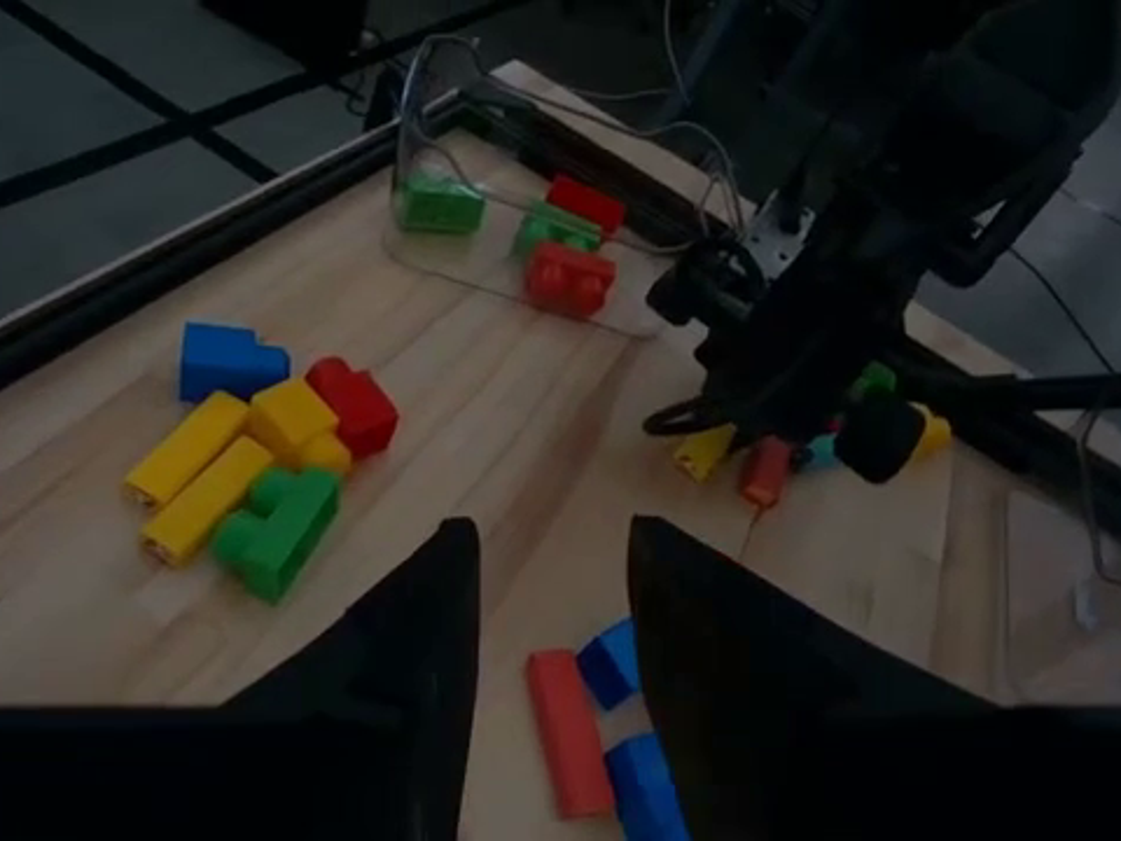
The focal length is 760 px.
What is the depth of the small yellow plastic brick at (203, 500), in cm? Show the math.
Real size: about 7.7 cm
Endpoints: (154, 557), (255, 441)
Size in the image = sqrt((255 - 154)^2 + (557 - 441)^2) = 154 px
Depth = focal length * real size / size in the image = 760 * 7.7 / 154 = 38.0 cm
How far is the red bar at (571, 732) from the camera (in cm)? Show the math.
Real size: about 2.8 cm
Endpoints: (540, 740), (597, 727)
Size in the image = sqrt((597 - 540)^2 + (740 - 727)^2) = 58 px
Depth = focal length * real size / size in the image = 760 * 2.8 / 58 = 36.7 cm
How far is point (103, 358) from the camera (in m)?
0.42
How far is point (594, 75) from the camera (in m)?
2.86
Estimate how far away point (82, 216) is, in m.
1.63
